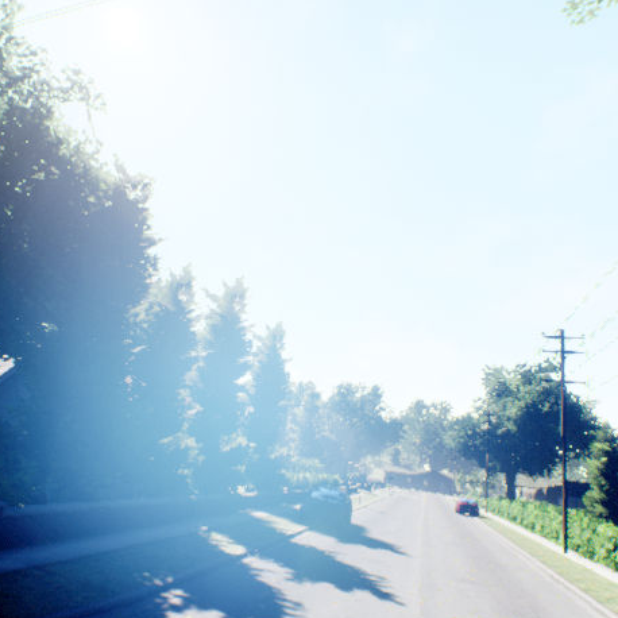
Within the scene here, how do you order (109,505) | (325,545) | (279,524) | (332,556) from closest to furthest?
(109,505), (332,556), (325,545), (279,524)

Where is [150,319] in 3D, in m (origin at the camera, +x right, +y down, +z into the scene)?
(-5.22, 0.38, 13.71)

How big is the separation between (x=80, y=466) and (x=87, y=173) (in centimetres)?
1064

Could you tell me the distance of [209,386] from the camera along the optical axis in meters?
19.0

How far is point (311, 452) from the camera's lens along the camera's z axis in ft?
216

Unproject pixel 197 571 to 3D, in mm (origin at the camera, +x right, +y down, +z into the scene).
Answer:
(-2338, 5495, 8314)

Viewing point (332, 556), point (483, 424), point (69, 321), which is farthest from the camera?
point (483, 424)

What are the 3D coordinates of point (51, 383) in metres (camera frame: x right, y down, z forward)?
(-6.64, 1.95, 10.42)

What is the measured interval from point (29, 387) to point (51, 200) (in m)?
7.98

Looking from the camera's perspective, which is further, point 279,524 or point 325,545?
point 279,524

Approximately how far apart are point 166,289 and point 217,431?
6566mm

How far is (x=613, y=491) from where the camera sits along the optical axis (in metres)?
49.2

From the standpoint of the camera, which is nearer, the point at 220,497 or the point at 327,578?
the point at 327,578

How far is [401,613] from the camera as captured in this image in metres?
8.08

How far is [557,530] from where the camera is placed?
25.3 meters

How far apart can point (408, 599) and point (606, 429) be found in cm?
5526

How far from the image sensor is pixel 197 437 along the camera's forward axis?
734 inches

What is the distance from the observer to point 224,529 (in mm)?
13317

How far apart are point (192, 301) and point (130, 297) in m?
4.38

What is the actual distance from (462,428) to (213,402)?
59645mm

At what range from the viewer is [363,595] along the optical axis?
8841mm

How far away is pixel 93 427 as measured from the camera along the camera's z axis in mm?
10865

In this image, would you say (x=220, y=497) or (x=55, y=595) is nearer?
(x=55, y=595)
